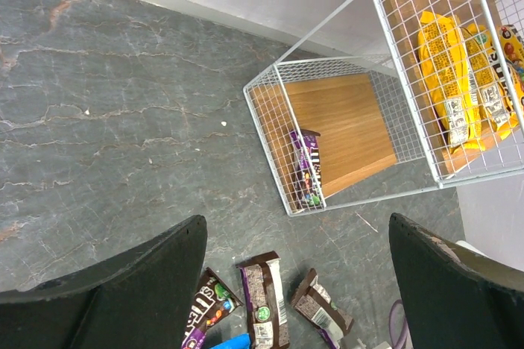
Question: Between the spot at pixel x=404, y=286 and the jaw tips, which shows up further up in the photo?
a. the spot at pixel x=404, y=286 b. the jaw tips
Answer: b

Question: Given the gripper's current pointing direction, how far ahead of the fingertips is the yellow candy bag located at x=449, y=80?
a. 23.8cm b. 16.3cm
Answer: b

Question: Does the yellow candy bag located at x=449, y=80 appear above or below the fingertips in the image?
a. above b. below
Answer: a

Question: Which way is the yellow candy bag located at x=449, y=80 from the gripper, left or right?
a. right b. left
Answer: a

